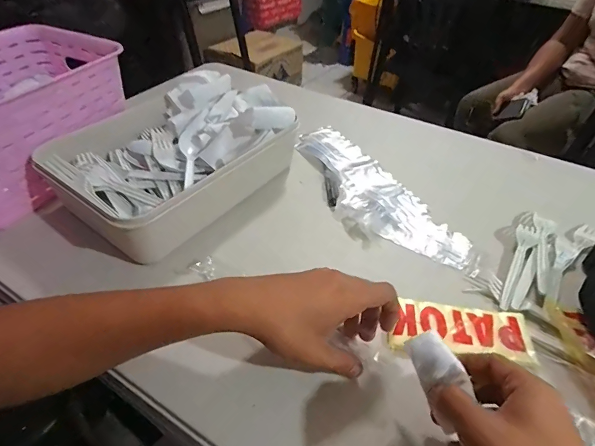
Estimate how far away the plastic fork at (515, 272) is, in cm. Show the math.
Opposite edges: (526, 225), (507, 310)
Actual size: about 9.8 cm
Size in the image = sqrt((526 - 507)^2 + (310 - 225)^2) = 87 px
Focal length: about 360 px
Depth = focal length * actual size / size in the image = 360 * 9.8 / 87 = 40.6 cm
